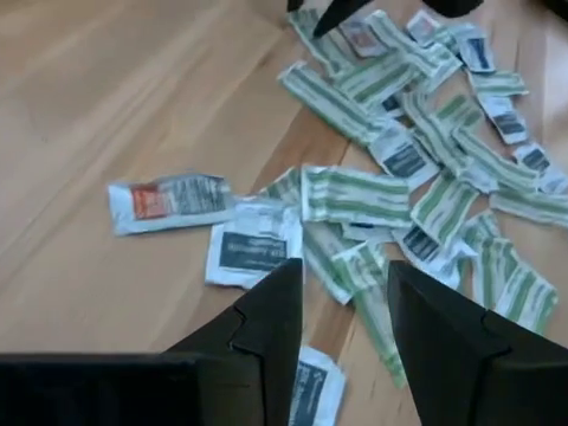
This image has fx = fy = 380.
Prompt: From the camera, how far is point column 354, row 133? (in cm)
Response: 28.2

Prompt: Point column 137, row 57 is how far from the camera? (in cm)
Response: 25.2

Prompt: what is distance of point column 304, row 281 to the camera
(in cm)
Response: 21.9

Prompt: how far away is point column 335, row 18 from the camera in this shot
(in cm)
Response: 30.0

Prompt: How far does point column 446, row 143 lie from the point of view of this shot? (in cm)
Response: 30.9

